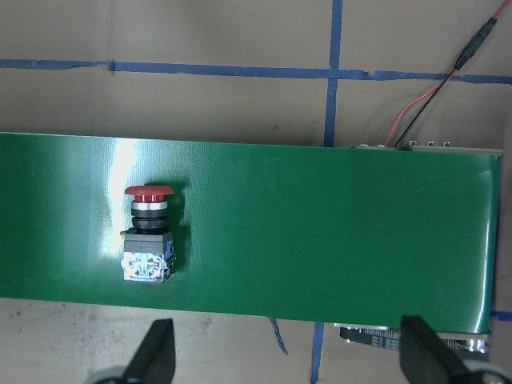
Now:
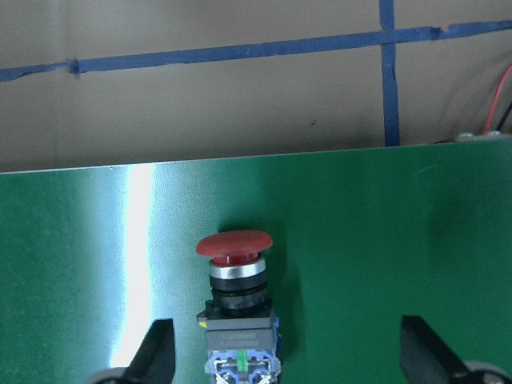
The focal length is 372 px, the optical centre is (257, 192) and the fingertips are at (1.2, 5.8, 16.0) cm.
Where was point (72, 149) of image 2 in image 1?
[102, 124]
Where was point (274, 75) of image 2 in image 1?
[253, 90]
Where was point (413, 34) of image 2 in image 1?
[350, 74]
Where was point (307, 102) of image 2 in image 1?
[274, 112]
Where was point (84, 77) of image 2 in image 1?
[118, 74]
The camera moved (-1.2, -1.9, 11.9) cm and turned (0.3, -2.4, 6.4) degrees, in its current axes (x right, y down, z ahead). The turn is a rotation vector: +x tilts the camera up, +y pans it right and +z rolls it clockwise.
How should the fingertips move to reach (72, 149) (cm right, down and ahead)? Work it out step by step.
Match in image 1: (102, 124)
Lens distortion: small
With the camera's turn undone = (102, 124) rotated by (-0.3, 2.4, -6.4) degrees = (114, 144)
Parallax in x = 114 - 72 = 42 px
Pixels from centre = 114 - 257 = -143 px
Depth = (focal length * move right - pixels from centre * move ahead) / parallax = (372 * (-1.2) - (-143) * 11.9) / 42 = (-446.4 - (-1701.7)) / 42 = 1255.3 / 42 = 29.9 cm
Right of the camera = (x - centre x) * depth / focal length = (72 - 257) * 29.9 / 372 = -14.9 cm
Down from the camera = (y - centre y) * depth / focal length = (149 - 192) * 29.9 / 372 = -3.5 cm
From the fingertips = (right, down, depth) - fingertips = (-14.9, -3.5, 29.9) - (1.2, 5.8, 16.0) = (-16.1, -9.3, 13.9) cm
Between the fingers? no
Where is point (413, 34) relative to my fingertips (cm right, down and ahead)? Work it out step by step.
Match in image 1: (350, 74)
Lens distortion: small
With the camera's turn undone = (350, 74) rotated by (-0.3, 2.4, -6.4) degrees = (353, 64)
Parallax in x = 353 - 413 = -60 px
Pixels from centre = 353 - 257 = 96 px
Depth = (focal length * move right - pixels from centre * move ahead) / parallax = (372 * (-1.2) - 96 * 11.9) / (-60) = (-446.4 - 1142.4) / (-60) = -1588.8 / (-60) = 26.5 cm
Right of the camera = (x - centre x) * depth / focal length = (413 - 257) * 26.5 / 372 = 11.1 cm
Down from the camera = (y - centre y) * depth / focal length = (34 - 192) * 26.5 / 372 = -11.3 cm
From the fingertips = (right, down, depth) - fingertips = (11.1, -11.3, 26.5) - (1.2, 5.8, 16.0) = (9.9, -17.1, 10.5) cm
Between the fingers? no
